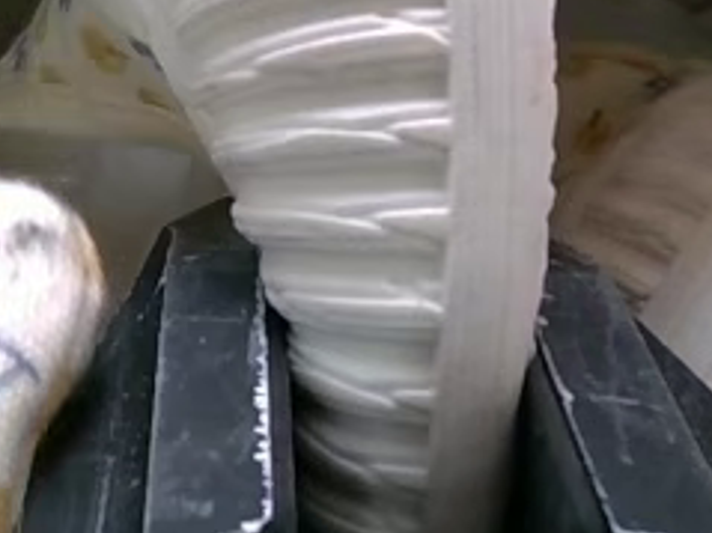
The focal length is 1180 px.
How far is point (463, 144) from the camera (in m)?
0.063
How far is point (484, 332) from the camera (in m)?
0.065
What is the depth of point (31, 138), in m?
0.113
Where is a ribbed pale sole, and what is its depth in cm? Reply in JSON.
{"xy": [350, 141], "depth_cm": 6.5}
